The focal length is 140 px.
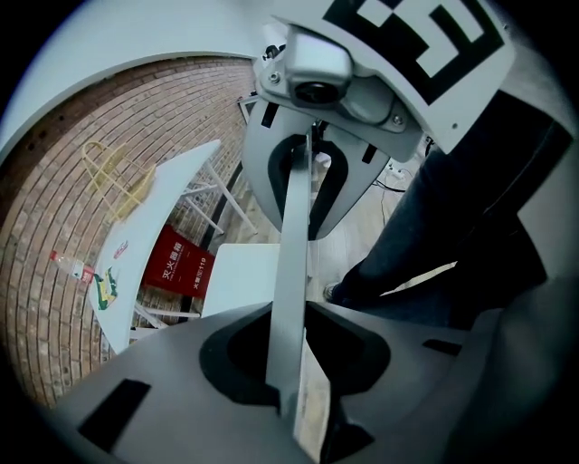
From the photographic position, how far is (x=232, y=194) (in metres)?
1.43

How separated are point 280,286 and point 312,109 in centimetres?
10.4

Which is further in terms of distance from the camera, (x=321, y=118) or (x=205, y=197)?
(x=205, y=197)

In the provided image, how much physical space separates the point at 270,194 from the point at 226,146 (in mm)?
1723

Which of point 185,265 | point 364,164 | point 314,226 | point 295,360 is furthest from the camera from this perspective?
point 185,265

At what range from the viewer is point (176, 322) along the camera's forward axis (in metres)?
0.72

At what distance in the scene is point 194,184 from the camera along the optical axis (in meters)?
0.96

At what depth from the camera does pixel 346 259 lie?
870 mm

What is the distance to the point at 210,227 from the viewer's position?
3.796 ft

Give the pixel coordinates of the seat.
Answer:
(243,277)

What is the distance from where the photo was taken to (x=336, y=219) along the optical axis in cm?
11.8

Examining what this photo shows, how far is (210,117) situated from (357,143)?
5.476 ft

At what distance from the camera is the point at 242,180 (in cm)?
152.4

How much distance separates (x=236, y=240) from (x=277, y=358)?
1.15 meters

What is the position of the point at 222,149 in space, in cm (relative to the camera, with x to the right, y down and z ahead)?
(-75.7, -92.4, 125.8)

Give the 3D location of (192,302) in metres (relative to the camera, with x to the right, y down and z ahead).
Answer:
(-0.769, 0.531, 0.858)

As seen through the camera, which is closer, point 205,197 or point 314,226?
point 314,226

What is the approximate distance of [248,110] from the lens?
5.186 ft
